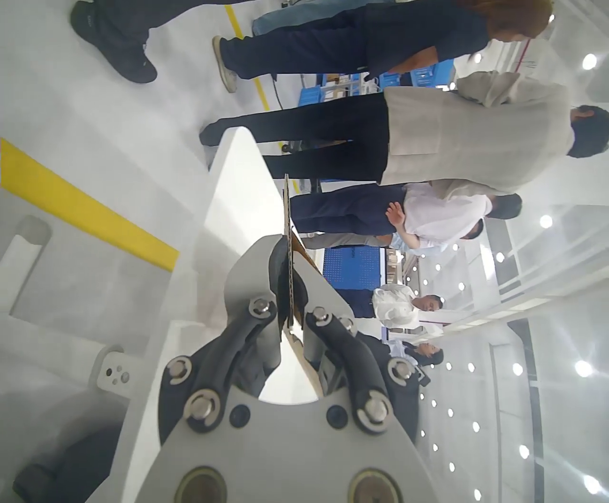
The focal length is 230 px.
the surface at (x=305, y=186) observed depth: 272.2 cm.
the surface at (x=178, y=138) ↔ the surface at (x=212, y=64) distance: 53.8 cm.
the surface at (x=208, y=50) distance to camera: 109.2 cm.
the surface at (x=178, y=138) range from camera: 94.5 cm.
